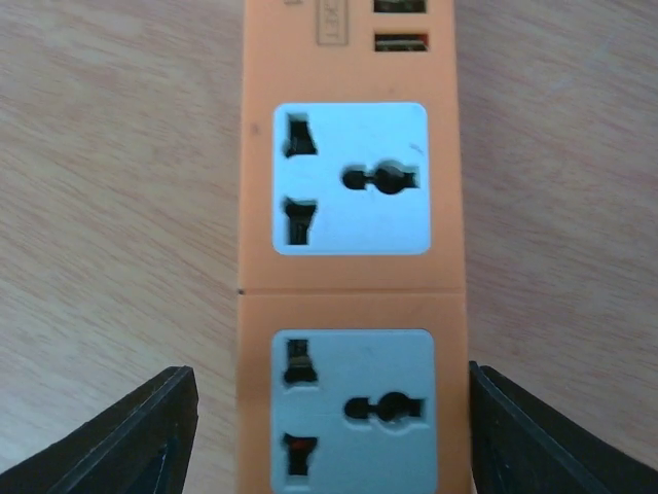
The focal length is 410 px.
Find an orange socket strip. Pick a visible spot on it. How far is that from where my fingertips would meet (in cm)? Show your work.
Where the fingertips would meet: pixel (328, 387), depth ≈ 9.5 cm
Orange socket strip: pixel (353, 225), depth ≈ 8.5 cm
Forward = object depth − fingertip depth = 8.5 − 9.5 = -1.0 cm
Right of the fingertips ≈ 0.5 cm
Down from the fingertips ≈ -3.8 cm
Distance = √(forward² + right² + down²) = √((-1.0)² + 0.5² + (-3.8)²) = 4.0 cm
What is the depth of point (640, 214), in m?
0.120
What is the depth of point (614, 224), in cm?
11.9
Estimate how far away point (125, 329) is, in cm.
11.6
